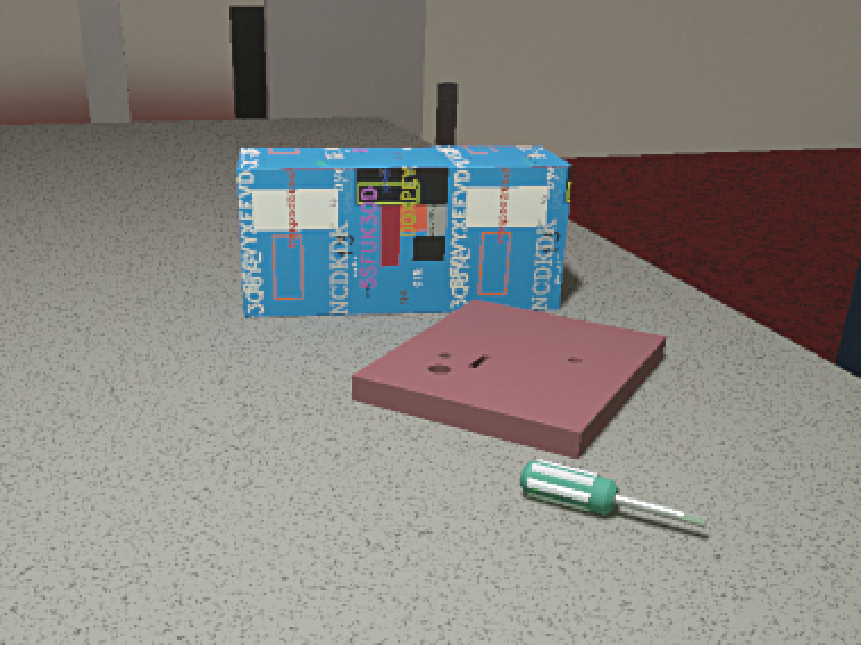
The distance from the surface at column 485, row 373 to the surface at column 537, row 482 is 11.7 centimeters.
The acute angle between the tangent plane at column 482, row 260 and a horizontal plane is 90°.
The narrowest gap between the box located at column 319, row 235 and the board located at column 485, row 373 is 1.7 centimeters.
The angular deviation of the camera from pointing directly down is 70°.
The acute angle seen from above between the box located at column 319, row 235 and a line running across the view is 9°.
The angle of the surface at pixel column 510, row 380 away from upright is 90°.
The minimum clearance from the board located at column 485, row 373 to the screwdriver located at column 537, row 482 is 3.4 centimeters.
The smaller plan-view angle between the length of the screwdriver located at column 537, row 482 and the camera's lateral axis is 26°.
